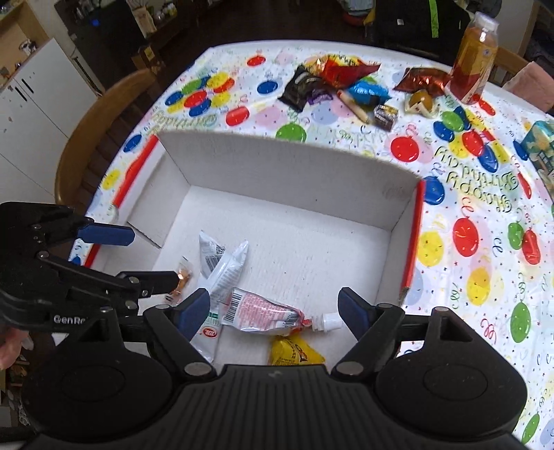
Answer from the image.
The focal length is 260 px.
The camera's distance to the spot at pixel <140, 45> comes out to 1.644 m.
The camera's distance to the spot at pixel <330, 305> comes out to 0.262 m.
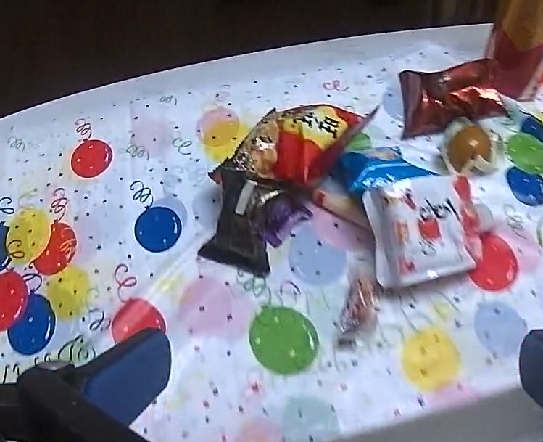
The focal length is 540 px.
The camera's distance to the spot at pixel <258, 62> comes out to 0.556 m.
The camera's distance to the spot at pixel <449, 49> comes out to 0.531 m.
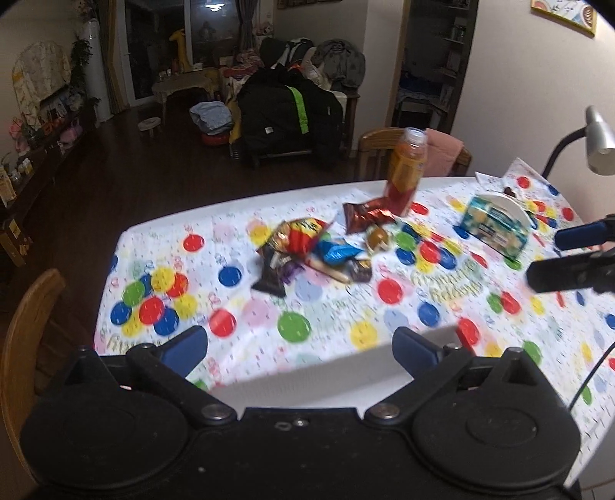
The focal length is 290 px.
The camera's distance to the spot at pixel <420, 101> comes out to 2.908 m.
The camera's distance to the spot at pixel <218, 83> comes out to 2.989 m.
